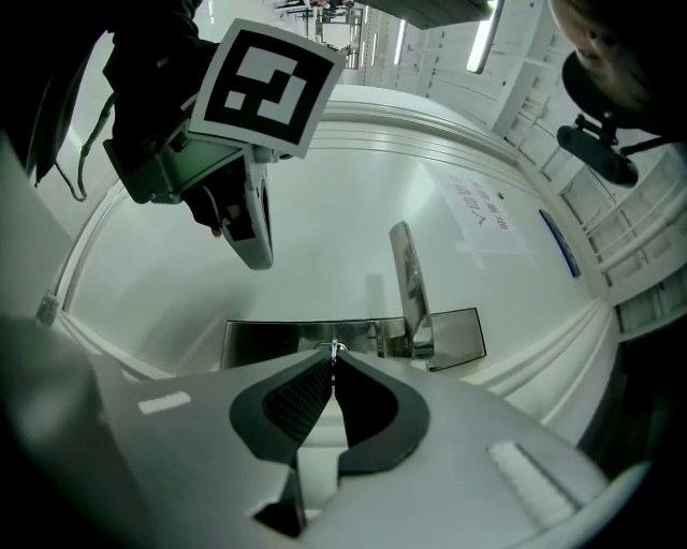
Compute the depth difference, the lock plate at pixel (267, 340) minus the handle at pixel (407, 290). I need it in mm.
=> around 23 millimeters
The surface at (427, 175) — depth in mm?
=> around 344 millimeters
What distance separates the surface at (461, 353) from the camera in mm?
=> around 161 millimeters
Distance of the surface at (359, 307) from the lens in mm?
=> around 190 millimeters
